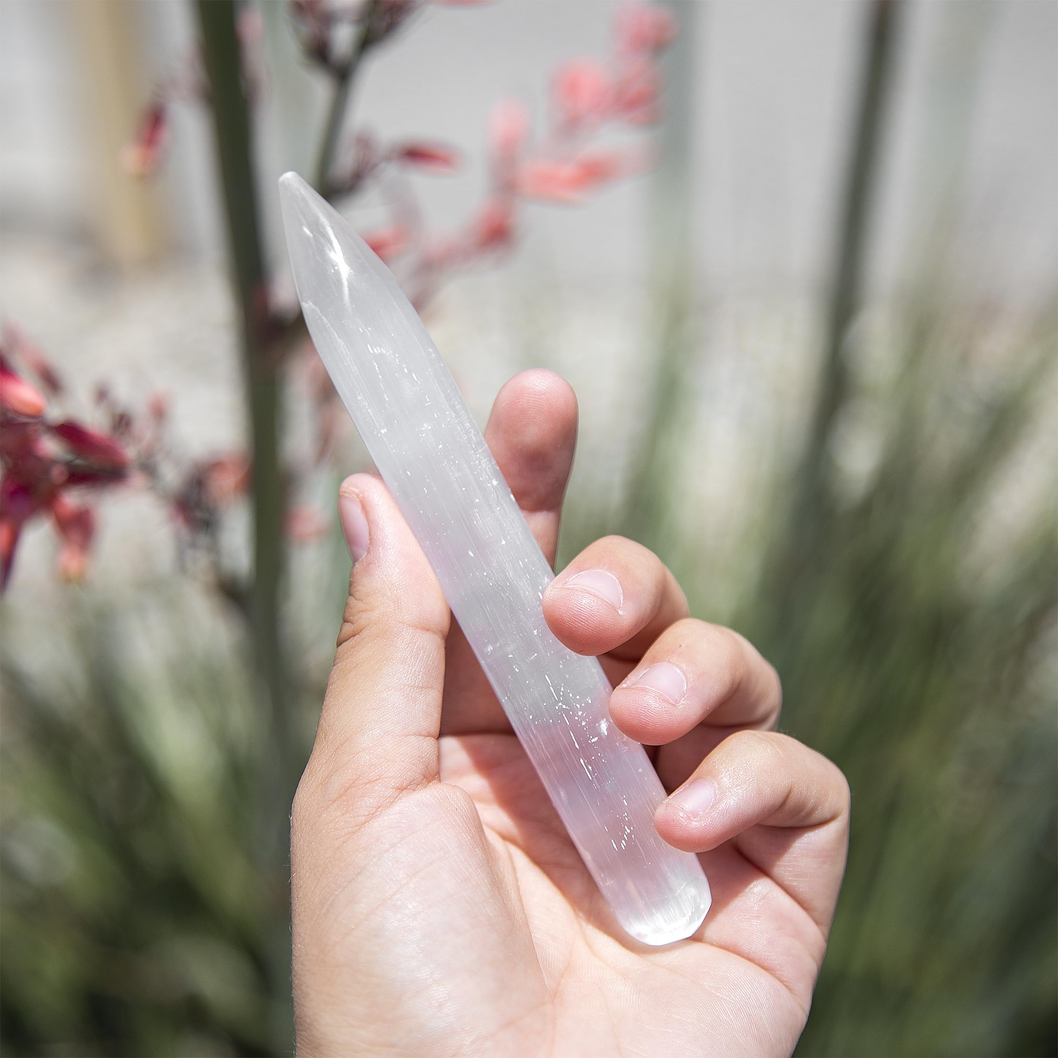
**Question:** Determine the physical width of the red flower near (x=572, y=175). Use a full sentence.
**Answer:** The red flower near (x=572, y=175) measures 0.4 in across.

**Question:** What's the real length of the red flower near (x=572, y=175), longest dimension? Use a full sentence.
**Answer:** Measured along its longest side, the red flower near (x=572, y=175) is about 1.1 in.

**Question:** Compare the depth of the red flower near (x=572, y=175) and the pink flower near (x=73, y=536); which is closer to the camera? Use a full sentence.
**Answer:** When the red flower near (x=572, y=175) and the pink flower near (x=73, y=536) are compared by distance to the camera, the closer is the pink flower.

**Question:** Guess how far the white crystal wand near (x=485, y=569) is from the lens. Use a full sentence.
**Answer:** Relative to the camera, the white crystal wand near (x=485, y=569) sits at a depth of 11.0 in.

**Question:** longest dimension the white crystal wand near (x=485, y=569)
Use a full sentence.
**Answer:** The overall length of the white crystal wand near (x=485, y=569) works out to 6.5 in.

